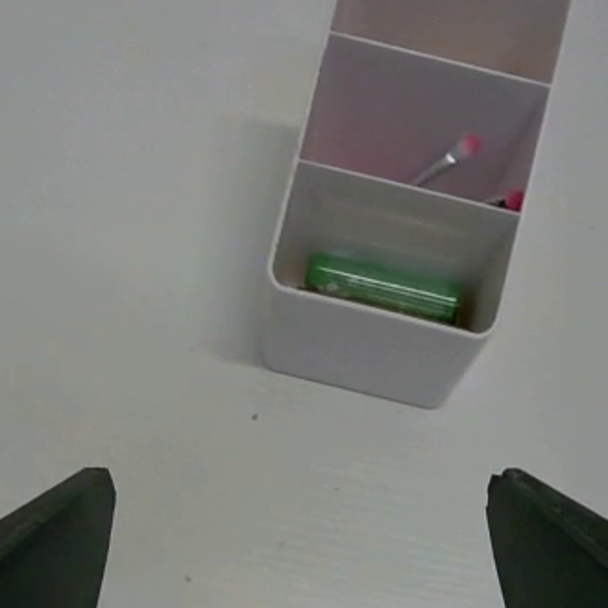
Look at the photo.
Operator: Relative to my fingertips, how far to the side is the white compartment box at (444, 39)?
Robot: Probably 7 centimeters to the right.
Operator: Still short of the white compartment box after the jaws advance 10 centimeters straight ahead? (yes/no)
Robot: yes
